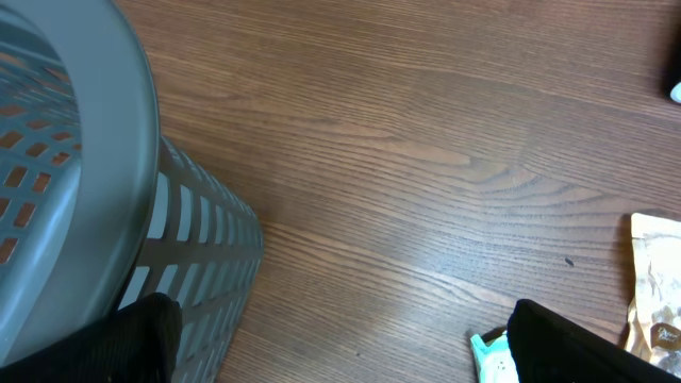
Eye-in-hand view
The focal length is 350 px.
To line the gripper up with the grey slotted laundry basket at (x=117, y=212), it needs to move 2.0 inches left.
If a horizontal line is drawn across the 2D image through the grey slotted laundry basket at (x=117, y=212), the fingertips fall below it.
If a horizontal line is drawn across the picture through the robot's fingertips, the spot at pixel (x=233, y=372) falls below it.
